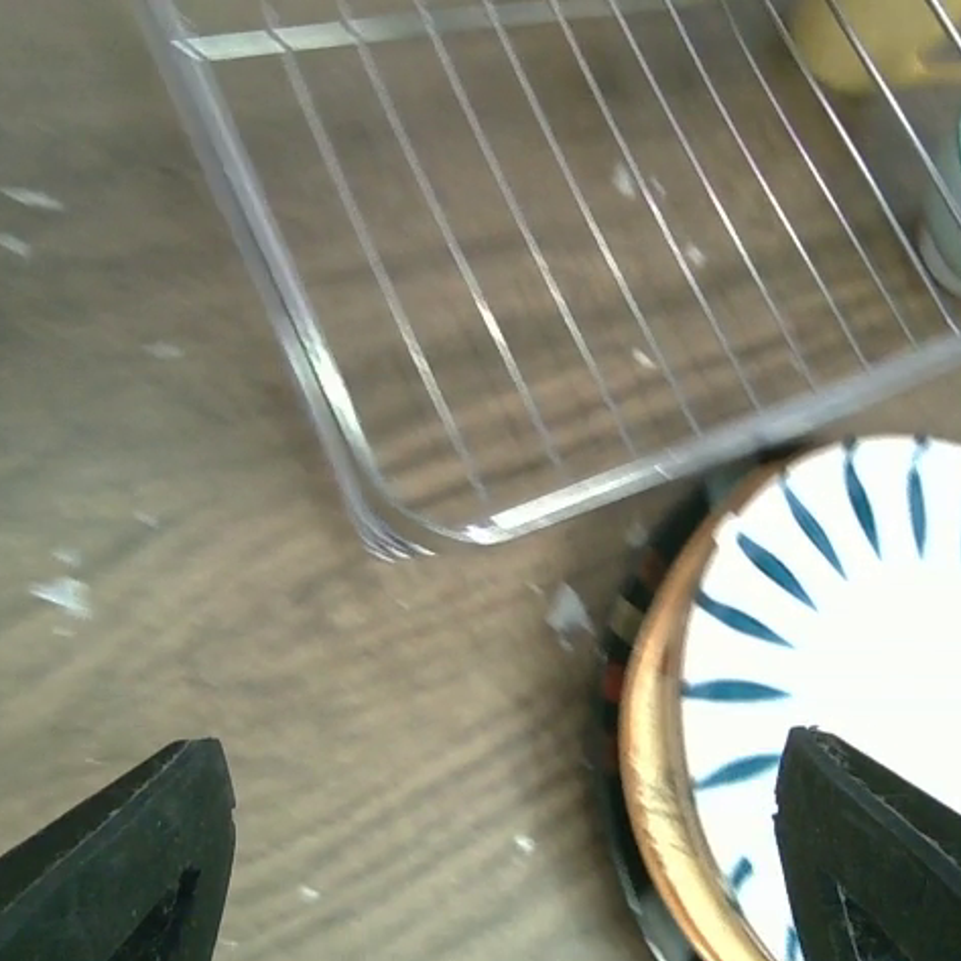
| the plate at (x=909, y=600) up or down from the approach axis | down |
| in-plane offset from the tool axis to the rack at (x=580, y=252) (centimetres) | 3.3 right; 2.3 up |
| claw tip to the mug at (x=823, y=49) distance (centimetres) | 42.6 |
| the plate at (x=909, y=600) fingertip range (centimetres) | 23.8 |
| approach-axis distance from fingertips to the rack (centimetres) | 27.3 |
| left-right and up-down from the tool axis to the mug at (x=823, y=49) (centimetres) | 16.1 right; 10.8 up |
